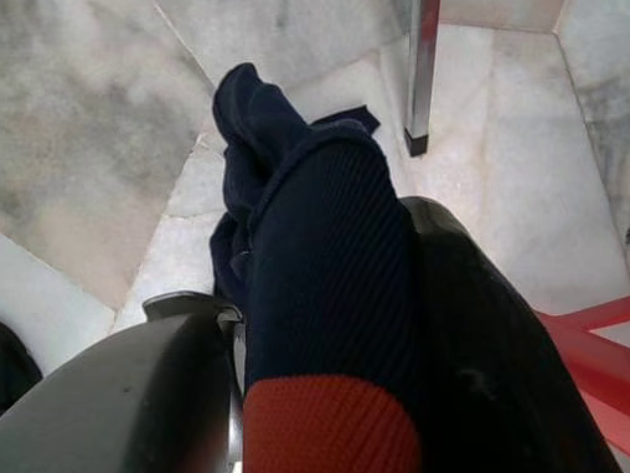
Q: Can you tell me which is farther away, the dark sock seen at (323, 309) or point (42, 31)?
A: point (42, 31)
